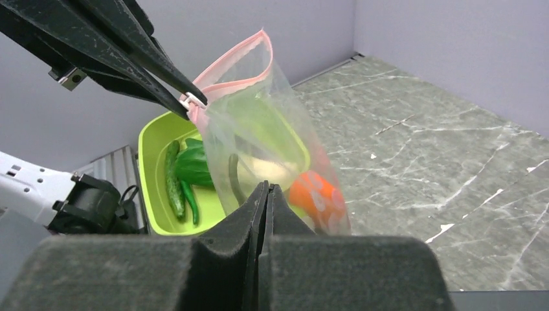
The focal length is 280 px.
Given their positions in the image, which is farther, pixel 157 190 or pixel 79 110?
pixel 79 110

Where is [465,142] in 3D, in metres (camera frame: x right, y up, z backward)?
(0.355, 0.022, -0.531)

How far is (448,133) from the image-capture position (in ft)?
1.82

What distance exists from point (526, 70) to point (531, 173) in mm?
185

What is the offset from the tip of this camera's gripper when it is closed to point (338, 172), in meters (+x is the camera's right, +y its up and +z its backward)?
(0.117, -0.016, -0.385)

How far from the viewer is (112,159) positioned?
68.6 cm

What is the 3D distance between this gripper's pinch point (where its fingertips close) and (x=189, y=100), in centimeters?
8.0

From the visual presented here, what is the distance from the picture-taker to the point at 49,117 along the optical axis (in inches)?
23.53

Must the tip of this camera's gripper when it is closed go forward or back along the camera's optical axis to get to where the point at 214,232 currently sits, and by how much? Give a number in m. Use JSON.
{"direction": "back", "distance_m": 0.067}

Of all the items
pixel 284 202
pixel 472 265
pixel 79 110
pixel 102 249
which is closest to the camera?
pixel 102 249

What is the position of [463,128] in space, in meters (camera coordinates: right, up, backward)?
(0.368, 0.051, -0.557)

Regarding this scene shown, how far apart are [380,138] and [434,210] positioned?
0.610ft

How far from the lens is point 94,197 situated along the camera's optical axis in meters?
0.41

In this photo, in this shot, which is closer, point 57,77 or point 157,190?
point 57,77

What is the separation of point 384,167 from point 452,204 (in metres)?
0.12

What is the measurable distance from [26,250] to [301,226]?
0.68 m

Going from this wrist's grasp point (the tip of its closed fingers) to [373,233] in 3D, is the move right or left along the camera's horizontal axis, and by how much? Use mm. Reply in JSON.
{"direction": "right", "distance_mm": 153}

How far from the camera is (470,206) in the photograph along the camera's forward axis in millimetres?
439

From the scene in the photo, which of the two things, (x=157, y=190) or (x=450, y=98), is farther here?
(x=450, y=98)

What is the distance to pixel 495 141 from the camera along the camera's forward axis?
0.52m

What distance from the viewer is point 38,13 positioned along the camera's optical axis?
0.14m

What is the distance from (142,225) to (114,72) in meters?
0.41

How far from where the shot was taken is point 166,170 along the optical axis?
58.1 centimetres

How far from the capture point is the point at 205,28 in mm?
643

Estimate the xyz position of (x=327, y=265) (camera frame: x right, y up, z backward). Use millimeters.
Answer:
(5, -12, -31)

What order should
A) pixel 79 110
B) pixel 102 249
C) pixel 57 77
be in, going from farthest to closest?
pixel 79 110 > pixel 57 77 > pixel 102 249

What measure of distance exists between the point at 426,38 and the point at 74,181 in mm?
748
